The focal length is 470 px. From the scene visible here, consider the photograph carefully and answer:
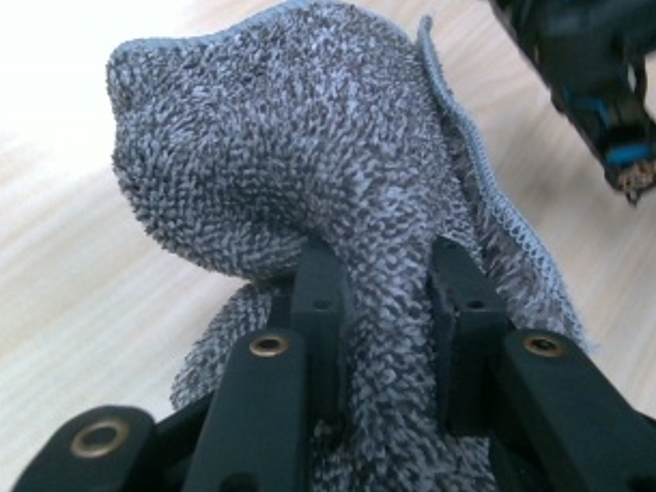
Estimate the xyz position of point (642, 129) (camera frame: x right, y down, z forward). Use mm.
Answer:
(123, -46, 180)

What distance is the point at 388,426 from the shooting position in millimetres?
73

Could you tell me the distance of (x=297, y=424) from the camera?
0.182 ft

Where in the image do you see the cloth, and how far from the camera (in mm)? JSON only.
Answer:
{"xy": [308, 147], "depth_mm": 92}

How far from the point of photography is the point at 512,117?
11.92 inches

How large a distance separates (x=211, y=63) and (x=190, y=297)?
14.0 centimetres

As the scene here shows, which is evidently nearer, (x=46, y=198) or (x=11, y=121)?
(x=46, y=198)

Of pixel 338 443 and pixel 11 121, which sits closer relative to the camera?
pixel 338 443

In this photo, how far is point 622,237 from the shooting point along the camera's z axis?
0.263 metres

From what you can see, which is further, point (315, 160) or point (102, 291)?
point (102, 291)

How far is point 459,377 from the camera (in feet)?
0.236

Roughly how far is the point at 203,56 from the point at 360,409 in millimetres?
80

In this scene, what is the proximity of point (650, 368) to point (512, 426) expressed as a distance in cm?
20.9

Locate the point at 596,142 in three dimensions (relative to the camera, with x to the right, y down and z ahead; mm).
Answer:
(109, -42, 186)

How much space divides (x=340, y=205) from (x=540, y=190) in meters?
0.225

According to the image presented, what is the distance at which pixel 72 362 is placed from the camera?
20.0 cm

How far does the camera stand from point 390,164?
0.091m

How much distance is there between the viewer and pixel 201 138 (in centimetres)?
9.5
